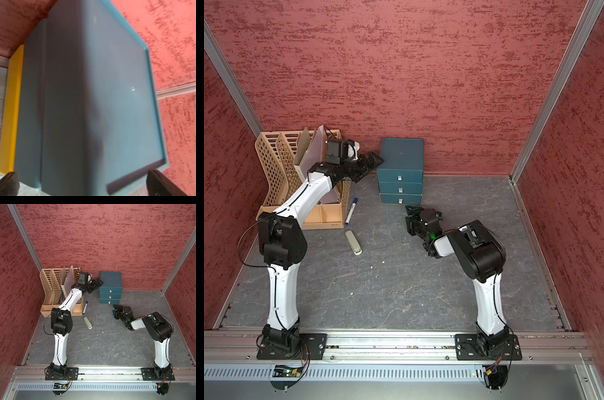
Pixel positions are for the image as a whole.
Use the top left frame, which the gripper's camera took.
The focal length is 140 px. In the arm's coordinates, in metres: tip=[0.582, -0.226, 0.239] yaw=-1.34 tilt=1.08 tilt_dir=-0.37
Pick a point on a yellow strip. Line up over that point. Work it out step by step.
Yellow strip: at (10, 110)
Going straight down, the gripper lands at: (74, 176)
Gap right in the image ~ -0.003 m
Gap up in the image ~ 0.079 m
Image right, in the arm's axes = (cos(yaw), sin(yaw)) = (cos(-1.34), sin(-1.34)) = (0.229, -0.973)
Image up, in the arm's axes = (-sin(yaw), cos(yaw)) = (0.973, 0.229)
Move = gap right * image right + gap up * image up = -0.003 * (0.229, -0.973) + 0.079 * (0.973, 0.229) = (0.076, 0.021) m
New position = tip + move = (0.582, -0.226) + (0.076, 0.021) = (0.658, -0.205) m
Length of the move = sqrt(0.076**2 + 0.021**2) = 0.079 m
Lined up before moving (within 0.02 m)? 0.079 >= 0.02, so no
